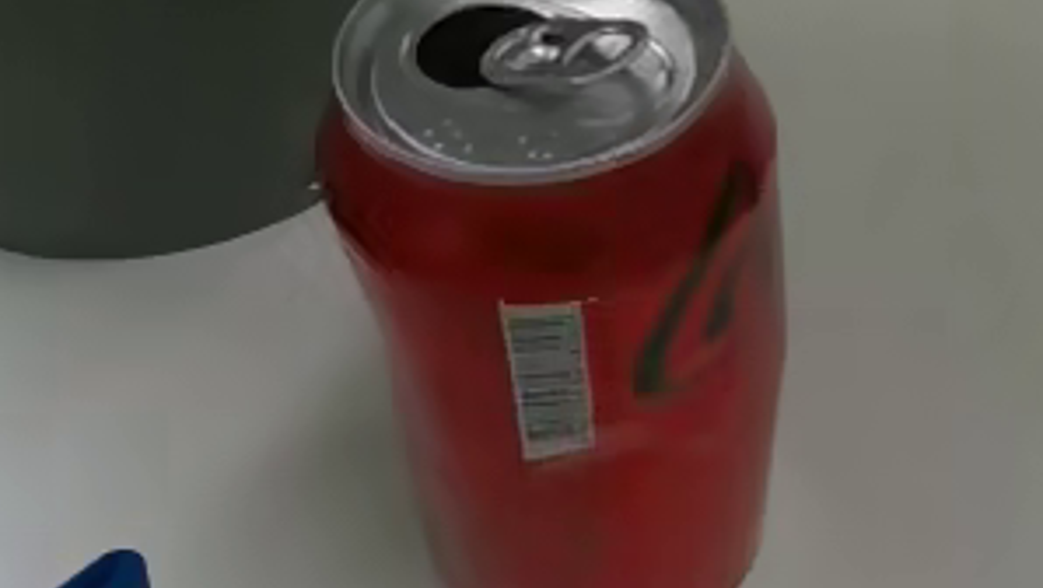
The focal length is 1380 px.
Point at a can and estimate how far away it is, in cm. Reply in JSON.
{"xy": [554, 299], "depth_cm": 17.7}
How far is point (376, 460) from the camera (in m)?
0.290
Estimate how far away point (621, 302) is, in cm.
18.0
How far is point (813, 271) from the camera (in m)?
0.324
